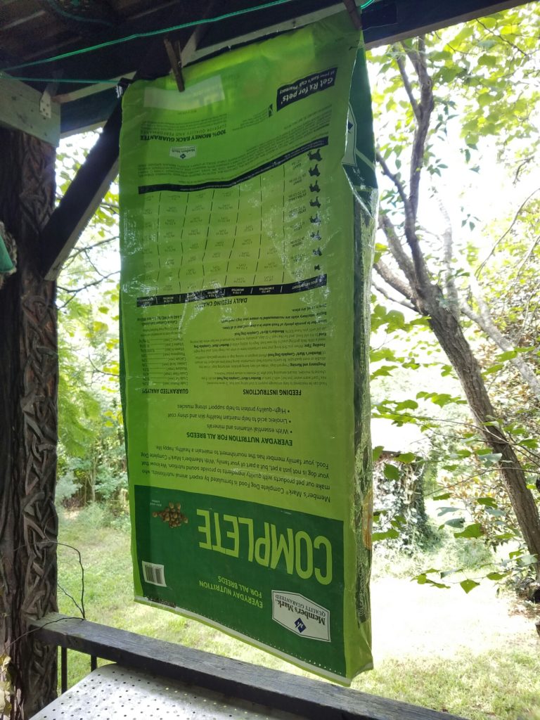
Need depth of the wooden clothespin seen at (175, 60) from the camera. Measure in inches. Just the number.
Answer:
29.6
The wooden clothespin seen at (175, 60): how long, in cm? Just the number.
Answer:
8.0
